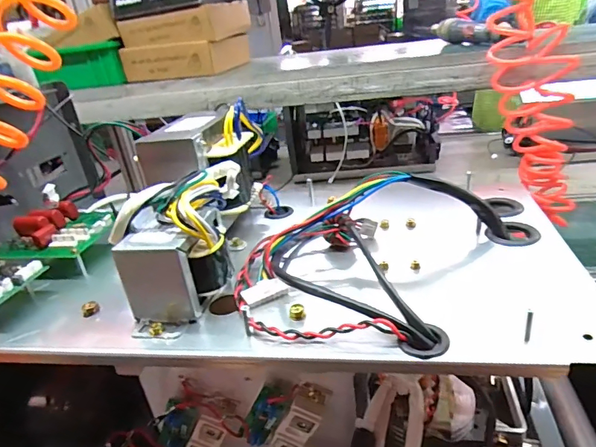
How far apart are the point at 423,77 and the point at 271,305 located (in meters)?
0.519

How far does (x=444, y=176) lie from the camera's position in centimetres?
131.3

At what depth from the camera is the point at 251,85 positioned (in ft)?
2.396

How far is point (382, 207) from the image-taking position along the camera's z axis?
15.84 inches

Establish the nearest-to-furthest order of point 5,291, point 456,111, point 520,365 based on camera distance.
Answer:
1. point 520,365
2. point 5,291
3. point 456,111

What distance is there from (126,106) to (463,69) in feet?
1.912

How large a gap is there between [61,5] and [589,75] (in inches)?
27.25

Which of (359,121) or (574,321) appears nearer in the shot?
(574,321)

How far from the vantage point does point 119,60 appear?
0.781 m

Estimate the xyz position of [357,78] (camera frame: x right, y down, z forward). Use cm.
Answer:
(9.6, -23.2, 70.3)

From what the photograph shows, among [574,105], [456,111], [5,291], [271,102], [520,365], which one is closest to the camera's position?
[520,365]

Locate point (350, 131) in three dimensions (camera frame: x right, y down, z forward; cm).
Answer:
(16.2, -27.7, 132.7)

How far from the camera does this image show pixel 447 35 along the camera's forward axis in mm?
798

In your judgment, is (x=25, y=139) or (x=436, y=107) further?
(x=436, y=107)

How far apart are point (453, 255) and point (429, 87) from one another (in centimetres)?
40.8

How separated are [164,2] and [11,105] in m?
0.395

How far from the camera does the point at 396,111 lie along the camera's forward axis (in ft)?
4.086

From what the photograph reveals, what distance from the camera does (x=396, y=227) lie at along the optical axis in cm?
39.4

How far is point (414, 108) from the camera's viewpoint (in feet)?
4.363

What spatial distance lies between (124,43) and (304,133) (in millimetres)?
656

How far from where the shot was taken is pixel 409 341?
25.2 cm

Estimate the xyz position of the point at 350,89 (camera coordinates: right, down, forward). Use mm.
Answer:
(87, -218, 714)

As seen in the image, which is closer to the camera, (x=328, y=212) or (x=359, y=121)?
(x=328, y=212)
